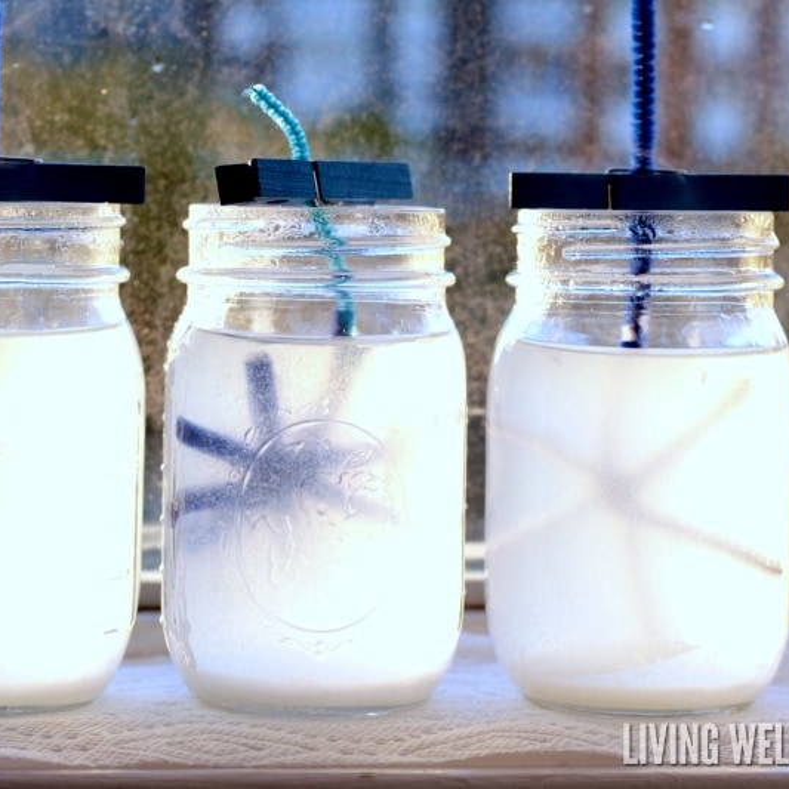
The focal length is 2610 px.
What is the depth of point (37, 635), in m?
0.647
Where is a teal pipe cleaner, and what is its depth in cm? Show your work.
Pixel: (317, 212)
Edge pixels: (261, 85), (356, 333)
Size in pixels = sqrt((356 - 261)^2 + (333 - 85)^2) = 266 px
Actual size ≈ 7.0 cm
Distance from the camera = focal length * actual size / size in pixels = 2610 * 7.0 / 266 = 68.7 cm
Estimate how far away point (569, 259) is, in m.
0.677
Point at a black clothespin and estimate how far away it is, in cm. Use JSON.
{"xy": [2, 179], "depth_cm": 64.0}
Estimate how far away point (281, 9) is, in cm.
76.9
